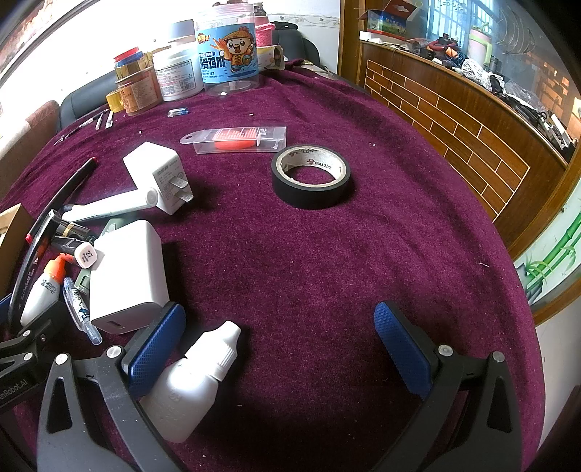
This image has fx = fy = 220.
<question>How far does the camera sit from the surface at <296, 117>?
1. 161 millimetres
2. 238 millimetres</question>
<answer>2</answer>
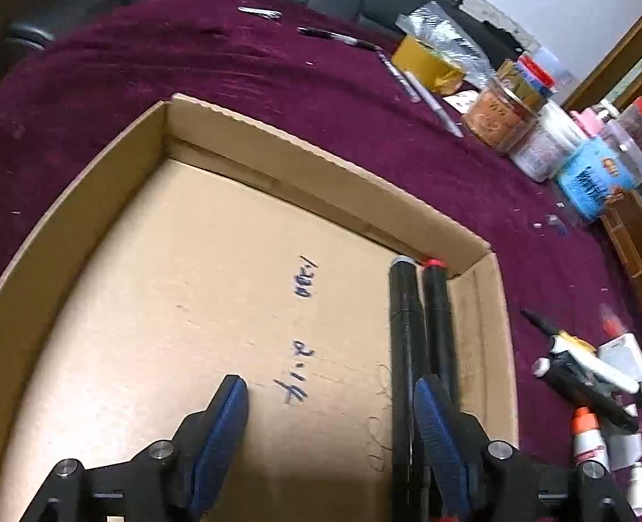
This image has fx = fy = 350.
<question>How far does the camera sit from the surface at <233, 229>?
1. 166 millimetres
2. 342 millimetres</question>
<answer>1</answer>
